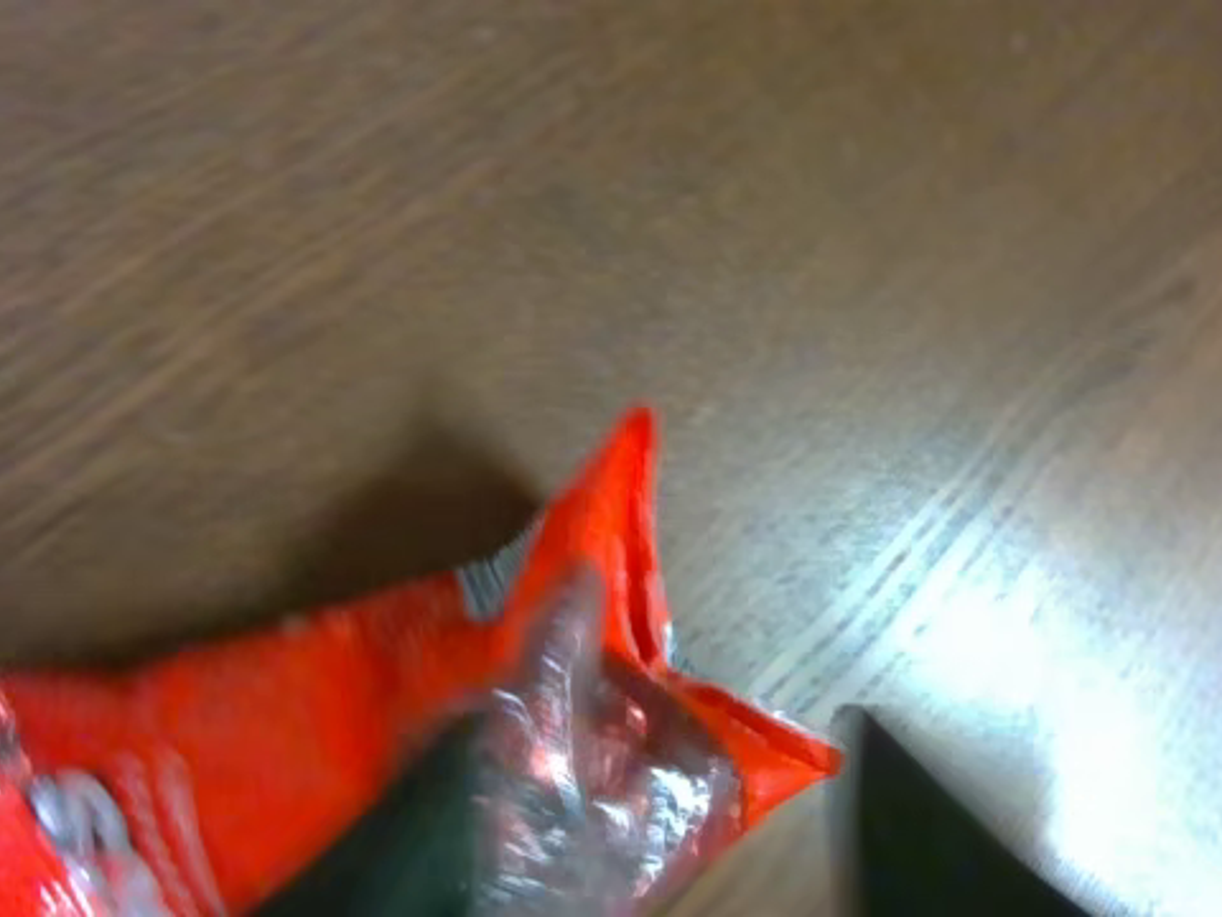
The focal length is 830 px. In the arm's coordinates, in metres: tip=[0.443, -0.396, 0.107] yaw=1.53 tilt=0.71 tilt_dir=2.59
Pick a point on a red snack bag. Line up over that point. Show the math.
Red snack bag: pixel (184, 775)
Going straight down, the gripper lands at: (536, 692)
Gap right in the image ≈ -0.057 m
Gap up in the image ≈ -0.012 m
Image right, in the arm's axes = (cos(yaw), sin(yaw)) = (cos(1.53), sin(1.53)) = (0.041, 0.999)
Image up, in the arm's axes = (-sin(yaw), cos(yaw)) = (-0.999, 0.041)
Move = gap right × image right + gap up × image up = -0.057 × (0.041, 0.999) + (-0.012) × (-0.999, 0.041) = (0.010, -0.057) m
Target = tip + move = (0.443, -0.396) + (0.010, -0.057) = (0.453, -0.453) m
Length of the move = √(0.010² + (-0.057)²) = 0.058 m
Already lined up (within 0.02 m)? 0.058 ≥ 0.02, so no
